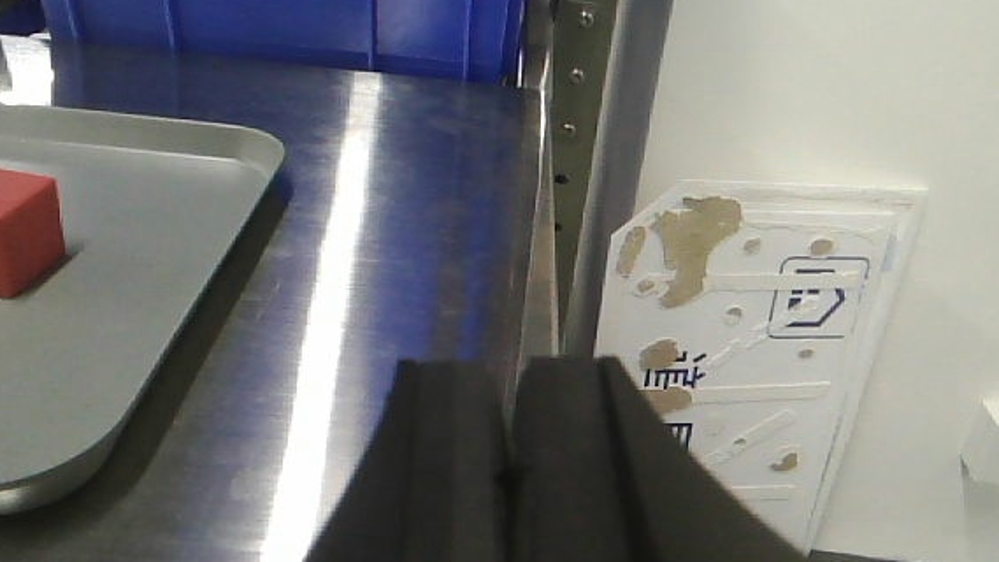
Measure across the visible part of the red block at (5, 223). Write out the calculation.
Physical size ≈ 4.9 cm
Endpoints: (5, 169), (5, 297)
Size in pixels = 297 - 169 = 128 px
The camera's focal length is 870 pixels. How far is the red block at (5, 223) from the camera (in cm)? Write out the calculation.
Distance from the camera = focal length * physical size / size in pixels = 870 * 4.9 / 128 = 33.3 cm
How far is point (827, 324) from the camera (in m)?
0.935
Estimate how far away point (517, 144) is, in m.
0.504
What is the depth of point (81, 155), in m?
0.439
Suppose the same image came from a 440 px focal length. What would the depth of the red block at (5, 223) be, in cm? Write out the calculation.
Distance from the camera = focal length * physical size / size in pixels = 440 * 4.9 / 128 = 16.8 cm
